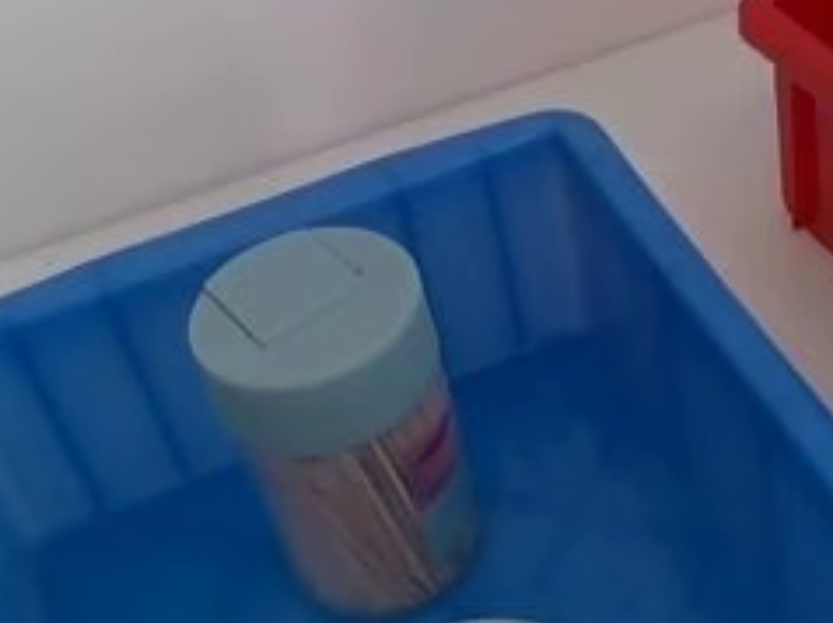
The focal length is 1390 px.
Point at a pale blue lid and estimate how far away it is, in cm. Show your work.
Pixel: (313, 344)
Edges: (204, 378), (423, 305)
Size in the image = √((423 − 204)² + (378 − 305)²) = 231 px
Actual size ≈ 4.5 cm
Depth = focal length × actual size / size in the image = 1390 × 4.5 / 231 = 27.1 cm
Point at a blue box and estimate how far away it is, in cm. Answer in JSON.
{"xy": [680, 509], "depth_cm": 32.9}
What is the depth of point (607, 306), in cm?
34.8
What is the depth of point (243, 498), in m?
0.348
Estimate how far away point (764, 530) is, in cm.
28.8
